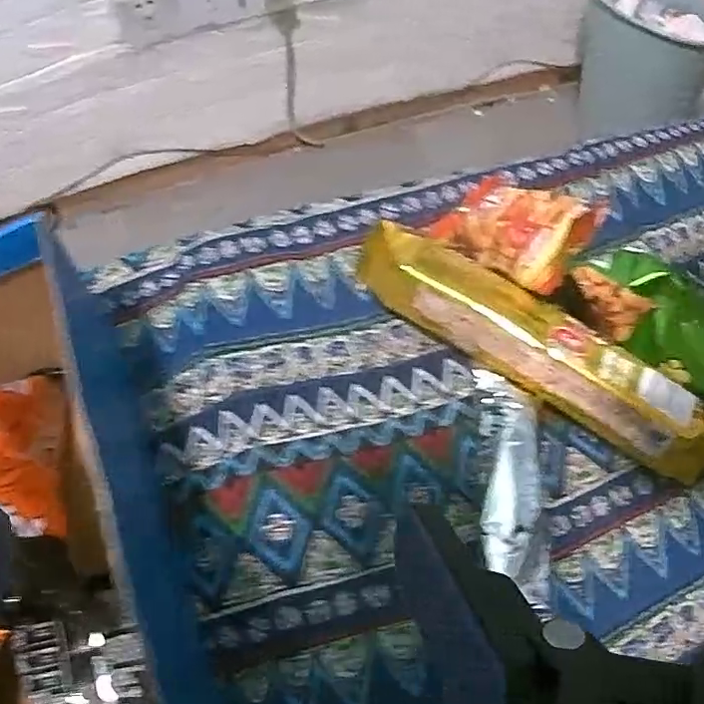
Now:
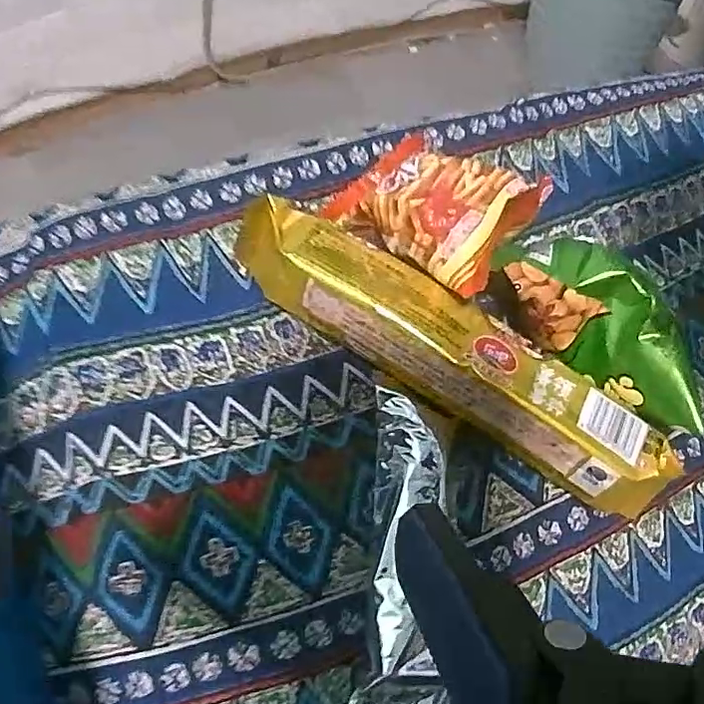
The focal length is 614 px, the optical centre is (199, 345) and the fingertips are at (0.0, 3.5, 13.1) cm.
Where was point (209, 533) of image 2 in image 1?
[345, 492]
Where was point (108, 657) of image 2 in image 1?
[259, 598]
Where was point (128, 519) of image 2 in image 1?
[277, 479]
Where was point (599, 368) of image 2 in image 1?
[652, 354]
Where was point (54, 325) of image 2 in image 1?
[207, 326]
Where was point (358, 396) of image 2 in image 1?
[459, 385]
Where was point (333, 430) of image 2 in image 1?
[441, 411]
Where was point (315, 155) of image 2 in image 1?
[414, 193]
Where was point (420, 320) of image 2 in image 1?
[509, 314]
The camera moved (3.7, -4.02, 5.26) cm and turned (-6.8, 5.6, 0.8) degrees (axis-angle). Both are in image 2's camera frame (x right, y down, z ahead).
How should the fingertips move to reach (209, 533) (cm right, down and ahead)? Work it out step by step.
Same point in image 1: (345, 492)
Lens distortion: small
With the camera's turn undone = (345, 492) rotated by (6.8, -5.6, -0.8) degrees = (282, 413)
Parallax in y = 413 − 533 = -120 px
Pixels from centre = 413 − 345 = 68 px
Depth = (focal length × move down − pixels from centre × move ahead) / parallax = (614 × (-4.02) − 68 × 5.26) / (-120) = (-2468.28 − 357.68) / (-120) = -2825.96 / (-120) = 23.5 cm
Right of the camera ≈ 0.4 cm
Down from the camera ≈ 7.5 cm
Offset = (right, down, depth) − fingertips = (0.4, 7.5, 23.5) − (0.0, 3.5, 13.1) = (0.4, 4.0, 10.4) cm
Between the fingers? no
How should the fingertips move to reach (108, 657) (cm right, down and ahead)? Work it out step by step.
Same point in image 1: (259, 598)
Lens distortion: too large to triangulate
Estimated depth ≈ 21.3 cm
Right of the camera ≈ -3.5 cm
Down from the camera ≈ 12.0 cm
Offset = (right, down, depth) − fingertips = (-3.5, 12.0, 21.3) − (0.0, 3.5, 13.1) = (-3.5, 8.5, 8.2) cm
Between the fingers? no
